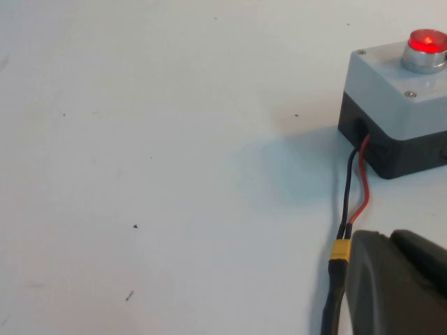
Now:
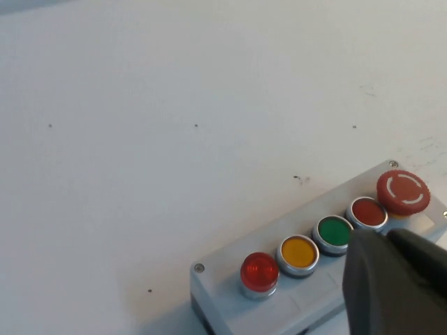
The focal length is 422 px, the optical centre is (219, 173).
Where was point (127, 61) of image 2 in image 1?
out of view
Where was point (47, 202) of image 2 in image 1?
[208, 58]
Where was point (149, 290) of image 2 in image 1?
[296, 115]
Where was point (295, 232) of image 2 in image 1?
out of view
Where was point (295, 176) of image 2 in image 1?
out of view
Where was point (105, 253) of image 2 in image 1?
[256, 91]
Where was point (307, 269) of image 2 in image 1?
out of view
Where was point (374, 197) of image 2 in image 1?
out of view
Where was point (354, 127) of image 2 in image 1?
out of view
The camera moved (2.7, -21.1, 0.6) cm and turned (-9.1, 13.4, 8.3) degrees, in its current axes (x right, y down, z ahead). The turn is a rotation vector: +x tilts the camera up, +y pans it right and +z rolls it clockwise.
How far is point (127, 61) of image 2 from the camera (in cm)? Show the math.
Match in image 1: out of view, so can't triangulate
Estimated depth ≈ 52.8 cm
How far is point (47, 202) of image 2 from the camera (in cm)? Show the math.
Match in image 1: (208, 58)
Lens distortion: small
Corrected for the turn = (208, 58) rotated by (9.1, -13.4, -8.3) degrees = (79, -14)
Parallax in y = -14 - 202 = -216 px
Pixels from centre = -14 - 173 = -187 px
Depth = (focal length * move down - pixels from centre * move ahead) / parallax = (422 * (-21.1) - (-187) * 0.6) / (-216) = (-8904.2 - (-112.2)) / (-216) = -8792 / (-216) = 40.7 cm
